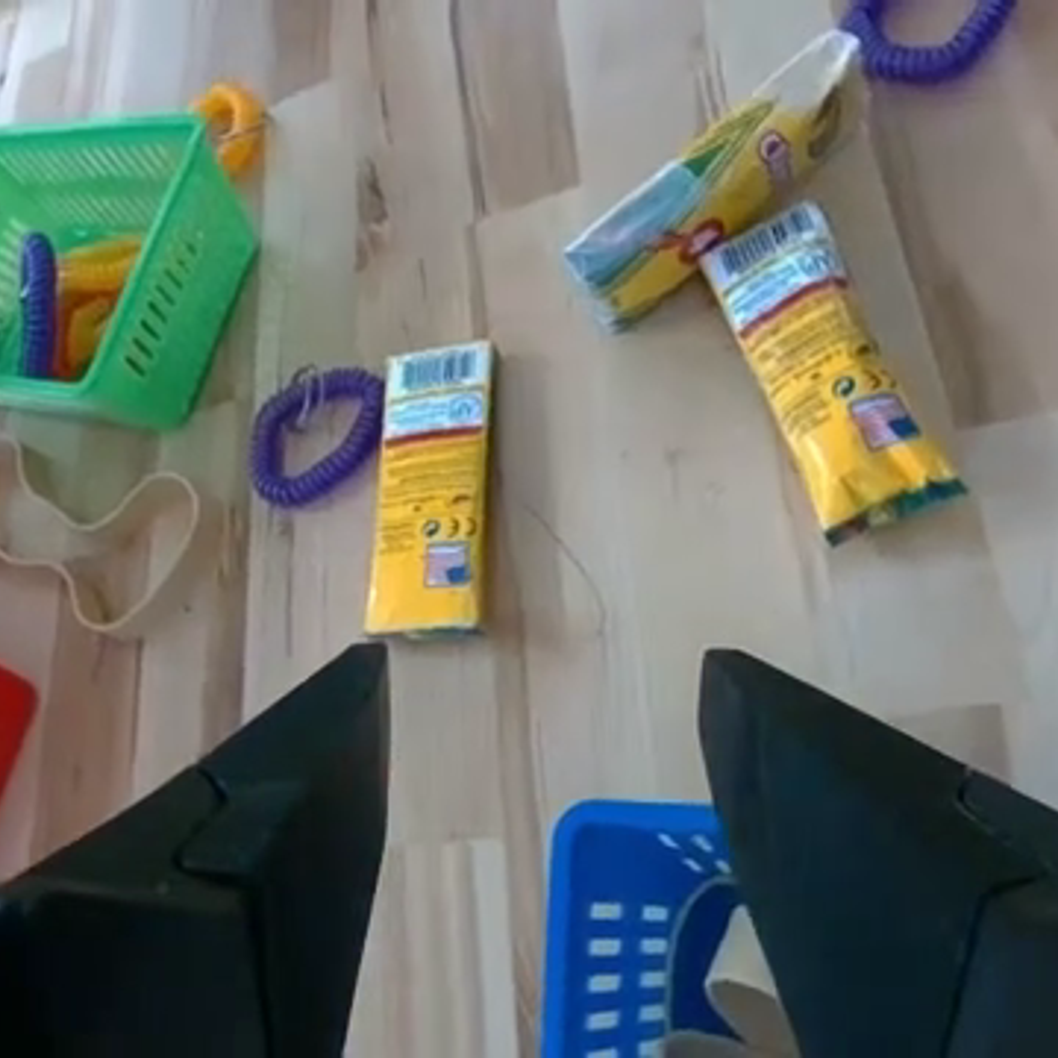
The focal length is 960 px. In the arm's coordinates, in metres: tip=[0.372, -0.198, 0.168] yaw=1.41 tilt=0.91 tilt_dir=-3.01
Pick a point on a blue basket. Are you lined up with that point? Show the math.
Blue basket: at (612, 941)
Where the gripper would land if it went straight down: (679, 858)
Gap right in the image: about -0.017 m
Gap up in the image: about -0.014 m
Image right, in the arm's axes = (cos(yaw), sin(yaw)) = (cos(1.41), sin(1.41)) = (0.160, 0.987)
Image up, in the arm's axes = (-sin(yaw), cos(yaw)) = (-0.987, 0.160)
Move = gap right * image right + gap up * image up = -0.017 * (0.160, 0.987) + (-0.014) * (-0.987, 0.160) = (0.011, -0.019) m
Goal = tip + move = (0.372, -0.198) + (0.011, -0.019) = (0.383, -0.217) m
Distance to move = sqrt(0.011^2 + (-0.019)^2) = 0.022 m
Lined up (within 0.02 m)? 0.022 >= 0.02, so no
